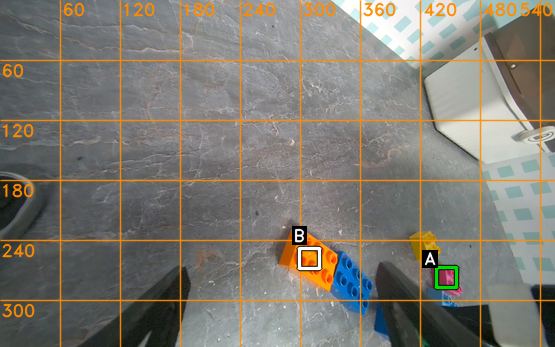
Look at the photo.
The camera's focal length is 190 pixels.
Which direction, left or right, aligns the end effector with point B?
Easy: right.

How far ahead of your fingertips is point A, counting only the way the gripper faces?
About 12.0 centimeters along the axis.

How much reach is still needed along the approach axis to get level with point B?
Still 5.7 centimeters.

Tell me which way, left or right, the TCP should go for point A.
I'm going with right.

